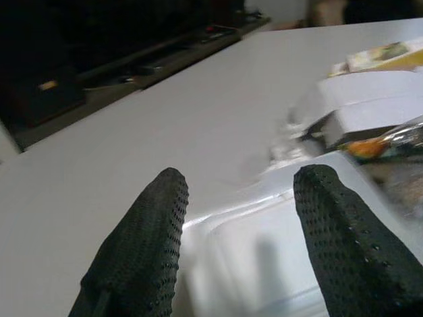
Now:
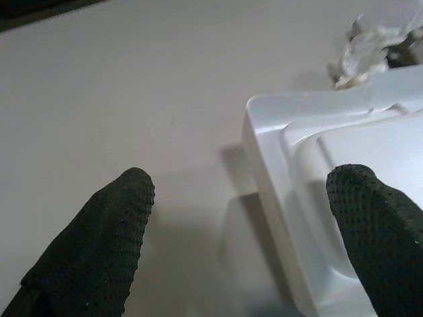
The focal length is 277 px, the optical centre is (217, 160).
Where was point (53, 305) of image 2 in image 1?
on the gripper
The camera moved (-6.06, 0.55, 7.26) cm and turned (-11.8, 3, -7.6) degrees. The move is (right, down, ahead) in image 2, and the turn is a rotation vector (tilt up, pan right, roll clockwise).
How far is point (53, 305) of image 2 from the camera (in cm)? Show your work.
In image 1: it moves with the camera, so can't triangulate
Estimated depth ≈ 5.3 cm
